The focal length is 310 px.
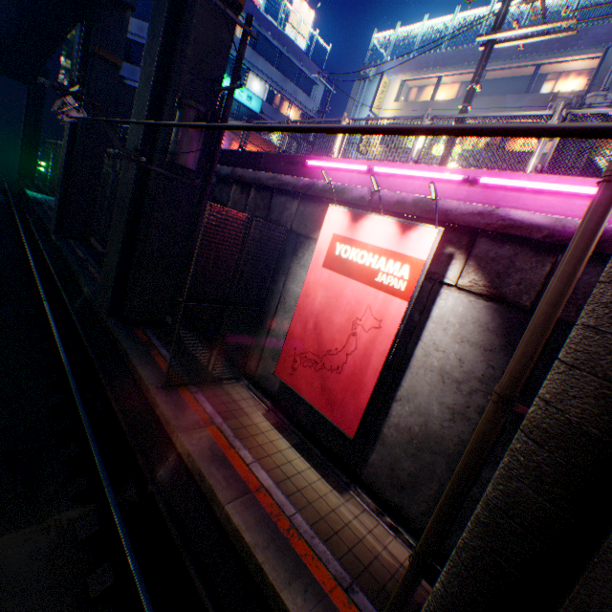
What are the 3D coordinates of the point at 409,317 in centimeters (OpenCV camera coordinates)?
(212, 24, 624)

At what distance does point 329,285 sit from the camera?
6824 mm

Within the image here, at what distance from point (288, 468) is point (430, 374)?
12.1 feet

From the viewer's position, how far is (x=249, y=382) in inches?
370

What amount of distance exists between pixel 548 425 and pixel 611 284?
1.38 m

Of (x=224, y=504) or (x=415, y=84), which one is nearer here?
(x=224, y=504)

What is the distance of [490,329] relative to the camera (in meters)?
5.25

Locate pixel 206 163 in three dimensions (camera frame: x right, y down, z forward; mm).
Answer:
(-2952, -4223, 9039)

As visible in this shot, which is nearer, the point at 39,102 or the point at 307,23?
the point at 307,23

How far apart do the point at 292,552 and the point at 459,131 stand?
6.12m

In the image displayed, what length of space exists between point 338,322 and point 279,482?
3506 millimetres

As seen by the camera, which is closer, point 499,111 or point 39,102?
point 499,111

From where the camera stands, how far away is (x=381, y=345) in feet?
19.3

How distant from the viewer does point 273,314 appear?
9.03 m

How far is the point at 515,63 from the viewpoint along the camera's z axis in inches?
672

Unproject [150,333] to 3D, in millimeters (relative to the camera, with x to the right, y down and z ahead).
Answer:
(-5467, 959, 10766)

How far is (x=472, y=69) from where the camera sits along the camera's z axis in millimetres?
18594

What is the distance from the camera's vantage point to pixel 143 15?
2295 centimetres

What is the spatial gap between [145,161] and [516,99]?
65.0 ft

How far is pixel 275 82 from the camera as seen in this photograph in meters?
29.7

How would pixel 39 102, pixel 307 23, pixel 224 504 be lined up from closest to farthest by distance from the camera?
pixel 224 504, pixel 307 23, pixel 39 102

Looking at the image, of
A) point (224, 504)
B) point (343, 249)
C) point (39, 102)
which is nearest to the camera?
point (224, 504)

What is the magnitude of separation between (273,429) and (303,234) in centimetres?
520
